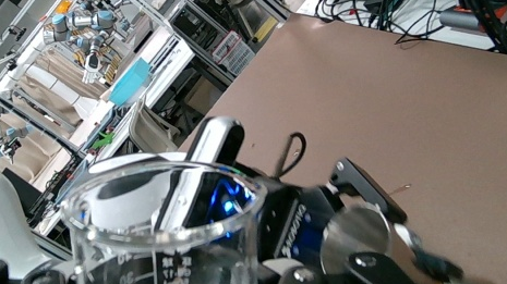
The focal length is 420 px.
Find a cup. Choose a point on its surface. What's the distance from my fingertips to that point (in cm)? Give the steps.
Where the fingertips would meet: pixel (184, 233), depth ≈ 16.4 cm
Cup: pixel (130, 242), depth ≈ 10.0 cm
Ahead = object depth − fingertip depth = 10.0 − 16.4 = -6.4 cm
Right of the fingertips ≈ -0.9 cm
Down from the fingertips ≈ -2.1 cm
Straight-line distance = √(ahead² + right² + down²) = √((-6.4)² + (-0.9)² + (-2.1)²) = 6.8 cm
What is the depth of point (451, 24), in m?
0.725
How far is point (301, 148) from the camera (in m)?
0.858
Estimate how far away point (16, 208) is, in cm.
53.1
